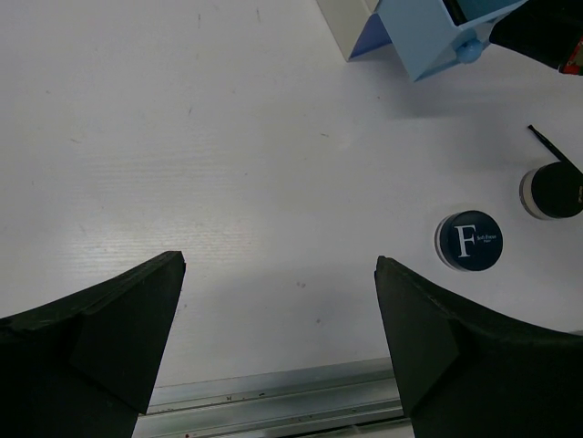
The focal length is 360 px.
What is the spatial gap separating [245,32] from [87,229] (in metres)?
0.265

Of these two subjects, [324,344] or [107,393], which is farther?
[324,344]

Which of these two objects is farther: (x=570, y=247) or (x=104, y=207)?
(x=570, y=247)

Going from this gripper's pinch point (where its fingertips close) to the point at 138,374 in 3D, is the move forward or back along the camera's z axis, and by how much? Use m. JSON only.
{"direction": "back", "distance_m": 0.041}

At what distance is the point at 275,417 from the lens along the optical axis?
13.76 inches

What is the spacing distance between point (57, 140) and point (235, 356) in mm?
277

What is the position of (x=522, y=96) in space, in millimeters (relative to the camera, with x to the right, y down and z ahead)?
(277, -151, 425)

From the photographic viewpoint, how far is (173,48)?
14.90 inches

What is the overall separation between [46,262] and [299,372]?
267 millimetres

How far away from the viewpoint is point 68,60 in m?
0.363

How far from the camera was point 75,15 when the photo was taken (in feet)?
1.212

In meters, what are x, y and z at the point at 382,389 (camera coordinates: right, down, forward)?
(0.093, 0.172, 0.366)

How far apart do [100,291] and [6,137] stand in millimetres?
352

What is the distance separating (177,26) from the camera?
382 mm

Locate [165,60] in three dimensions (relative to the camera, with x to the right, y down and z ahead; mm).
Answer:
(-134, -171, 376)

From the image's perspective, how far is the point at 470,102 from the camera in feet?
1.361

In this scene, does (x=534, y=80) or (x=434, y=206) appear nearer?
(x=434, y=206)

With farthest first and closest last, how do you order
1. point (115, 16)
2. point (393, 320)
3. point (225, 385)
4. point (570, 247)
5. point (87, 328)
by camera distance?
point (570, 247), point (115, 16), point (225, 385), point (393, 320), point (87, 328)

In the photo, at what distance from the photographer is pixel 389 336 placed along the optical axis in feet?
0.417

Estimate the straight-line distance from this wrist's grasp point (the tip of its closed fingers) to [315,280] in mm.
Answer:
226

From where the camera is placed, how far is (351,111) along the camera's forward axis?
39.5 centimetres

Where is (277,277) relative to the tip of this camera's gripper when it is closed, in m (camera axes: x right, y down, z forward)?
(-0.008, 0.040, 0.215)

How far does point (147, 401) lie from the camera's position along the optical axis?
11.6cm

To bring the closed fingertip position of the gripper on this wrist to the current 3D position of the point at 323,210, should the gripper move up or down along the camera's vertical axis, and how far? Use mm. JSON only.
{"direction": "up", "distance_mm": 29}

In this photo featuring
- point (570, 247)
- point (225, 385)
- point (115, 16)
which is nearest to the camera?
point (225, 385)

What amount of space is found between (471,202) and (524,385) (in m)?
0.386

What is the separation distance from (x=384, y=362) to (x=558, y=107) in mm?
369
